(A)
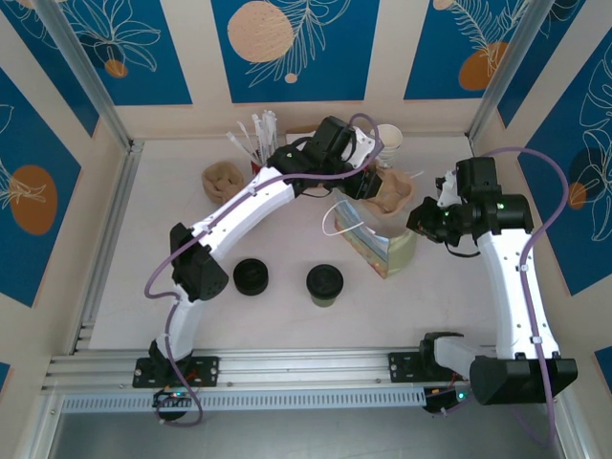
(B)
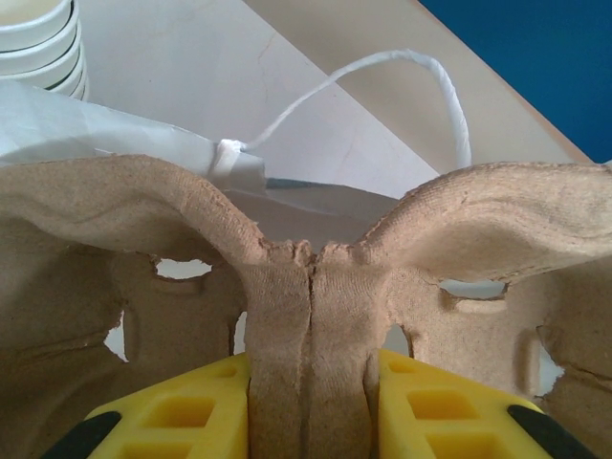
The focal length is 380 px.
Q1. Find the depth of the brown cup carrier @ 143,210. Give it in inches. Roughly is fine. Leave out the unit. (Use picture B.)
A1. 3

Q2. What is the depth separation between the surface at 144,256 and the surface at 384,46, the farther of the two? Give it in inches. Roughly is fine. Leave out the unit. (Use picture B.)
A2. 15

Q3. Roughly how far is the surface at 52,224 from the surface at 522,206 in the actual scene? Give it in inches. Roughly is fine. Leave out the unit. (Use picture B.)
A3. 4

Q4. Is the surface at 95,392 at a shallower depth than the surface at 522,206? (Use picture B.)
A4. nope

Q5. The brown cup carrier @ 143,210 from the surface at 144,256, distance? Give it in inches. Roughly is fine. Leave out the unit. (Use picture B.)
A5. 1

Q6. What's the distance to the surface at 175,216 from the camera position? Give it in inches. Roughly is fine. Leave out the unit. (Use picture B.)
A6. 3

